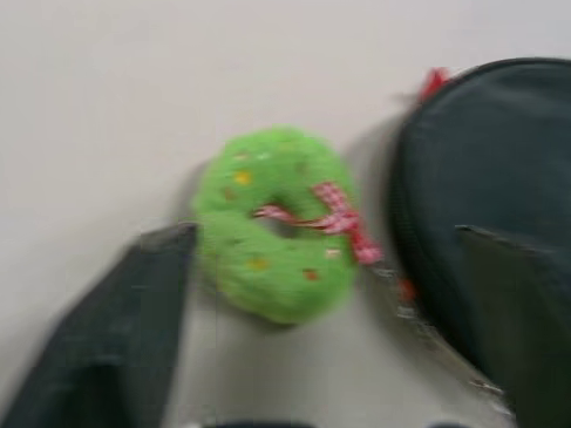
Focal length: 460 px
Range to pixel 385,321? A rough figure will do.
Approx. 14 centimetres
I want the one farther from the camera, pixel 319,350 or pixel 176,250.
Pixel 319,350
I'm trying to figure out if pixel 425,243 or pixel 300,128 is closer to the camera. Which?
Pixel 425,243
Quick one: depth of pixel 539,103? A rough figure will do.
Approx. 18 centimetres
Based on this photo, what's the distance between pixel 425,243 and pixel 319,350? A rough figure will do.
Approx. 4 centimetres
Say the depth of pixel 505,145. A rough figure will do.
Approx. 17 centimetres
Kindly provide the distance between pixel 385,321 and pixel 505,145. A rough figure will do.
Approx. 8 centimetres
